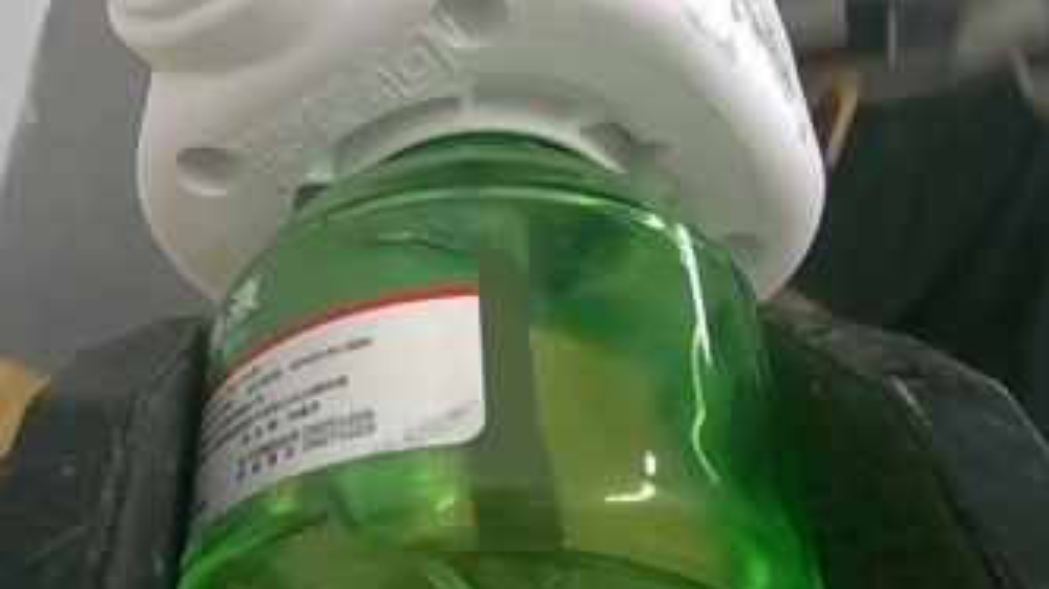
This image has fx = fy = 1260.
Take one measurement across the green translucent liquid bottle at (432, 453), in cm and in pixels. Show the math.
Actual size ≈ 3.6 cm
Edge pixels: (200, 453), (779, 453)
Apparent size = 779 - 200 = 579 px
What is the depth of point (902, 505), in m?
0.070
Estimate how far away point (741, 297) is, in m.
0.084
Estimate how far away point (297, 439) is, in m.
0.074
